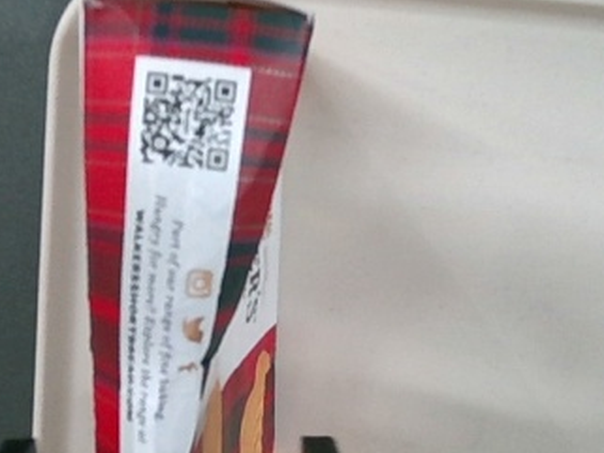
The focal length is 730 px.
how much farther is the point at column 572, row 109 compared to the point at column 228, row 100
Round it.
~12 centimeters

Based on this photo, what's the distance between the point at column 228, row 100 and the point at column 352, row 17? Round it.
~12 centimeters

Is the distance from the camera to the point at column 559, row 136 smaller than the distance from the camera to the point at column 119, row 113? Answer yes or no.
no

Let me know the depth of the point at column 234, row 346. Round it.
~14 centimeters

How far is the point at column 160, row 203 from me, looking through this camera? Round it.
~12 centimeters

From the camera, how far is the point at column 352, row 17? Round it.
~23 centimeters

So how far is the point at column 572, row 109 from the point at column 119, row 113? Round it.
~16 centimeters

